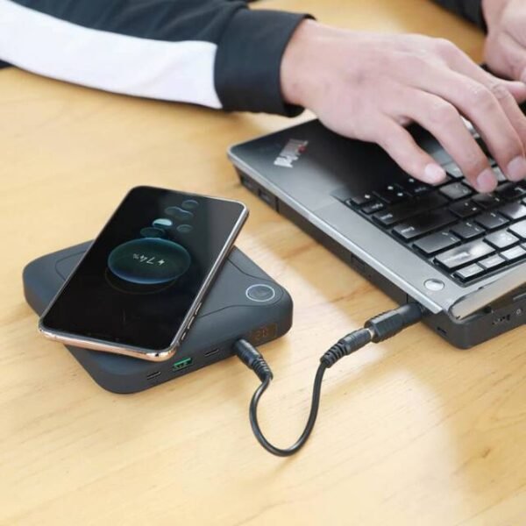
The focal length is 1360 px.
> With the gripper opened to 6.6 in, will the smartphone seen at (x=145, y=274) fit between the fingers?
Yep.
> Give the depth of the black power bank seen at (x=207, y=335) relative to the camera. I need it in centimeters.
~80.6 cm.
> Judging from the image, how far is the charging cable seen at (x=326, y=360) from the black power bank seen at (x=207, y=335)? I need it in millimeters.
~72 mm.
